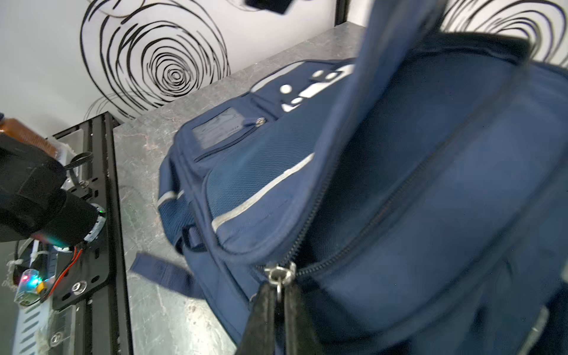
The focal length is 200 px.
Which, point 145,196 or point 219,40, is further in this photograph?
point 219,40

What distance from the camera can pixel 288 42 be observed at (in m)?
0.618

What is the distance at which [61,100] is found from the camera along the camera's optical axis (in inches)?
17.43

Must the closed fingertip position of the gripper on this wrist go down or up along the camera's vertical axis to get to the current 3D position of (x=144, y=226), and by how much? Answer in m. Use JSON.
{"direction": "down", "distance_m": 0.023}

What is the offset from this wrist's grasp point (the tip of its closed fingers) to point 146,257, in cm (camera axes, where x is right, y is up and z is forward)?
(-18.0, -5.6, 18.1)

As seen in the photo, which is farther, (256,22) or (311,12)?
(311,12)

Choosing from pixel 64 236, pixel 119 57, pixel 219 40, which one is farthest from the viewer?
pixel 219 40

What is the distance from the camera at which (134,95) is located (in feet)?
1.651

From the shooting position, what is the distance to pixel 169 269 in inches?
10.33

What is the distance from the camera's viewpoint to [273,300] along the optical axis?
0.249 feet

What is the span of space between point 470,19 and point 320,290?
2.031 feet

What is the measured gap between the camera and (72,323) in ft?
0.792

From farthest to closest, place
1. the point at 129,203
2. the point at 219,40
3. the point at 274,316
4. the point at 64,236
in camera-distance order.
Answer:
1. the point at 219,40
2. the point at 129,203
3. the point at 64,236
4. the point at 274,316

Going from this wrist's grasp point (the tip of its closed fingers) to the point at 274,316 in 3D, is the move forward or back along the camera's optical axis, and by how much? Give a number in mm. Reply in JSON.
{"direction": "back", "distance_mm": 18}

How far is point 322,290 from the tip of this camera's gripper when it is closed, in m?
0.022

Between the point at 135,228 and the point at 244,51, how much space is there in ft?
1.650

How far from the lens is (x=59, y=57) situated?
1.317 ft

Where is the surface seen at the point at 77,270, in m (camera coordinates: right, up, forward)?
(-0.272, -0.121, 0.269)

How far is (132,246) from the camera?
0.291 metres

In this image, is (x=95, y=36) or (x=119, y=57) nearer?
(x=95, y=36)

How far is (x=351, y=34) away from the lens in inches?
22.14

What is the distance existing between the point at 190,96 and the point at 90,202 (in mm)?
293

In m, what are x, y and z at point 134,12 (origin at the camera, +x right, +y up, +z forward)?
(-0.299, 0.320, 0.414)

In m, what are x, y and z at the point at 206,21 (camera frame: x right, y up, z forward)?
(-0.174, 0.354, 0.487)

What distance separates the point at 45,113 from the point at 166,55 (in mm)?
290

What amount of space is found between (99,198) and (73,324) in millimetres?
172

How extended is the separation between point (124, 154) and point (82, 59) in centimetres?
21.5
